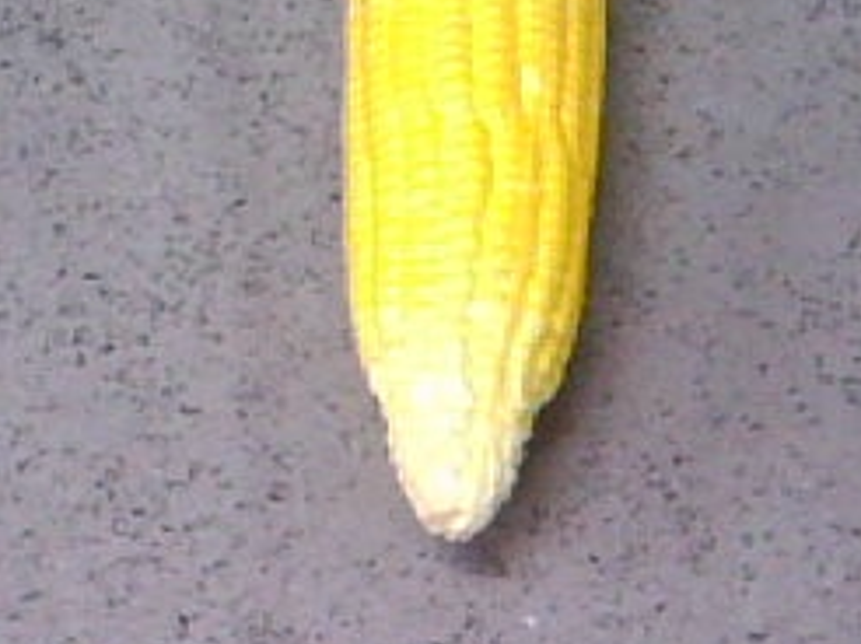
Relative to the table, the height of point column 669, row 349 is 0.0 cm.
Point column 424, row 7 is 4.4 cm above the table.
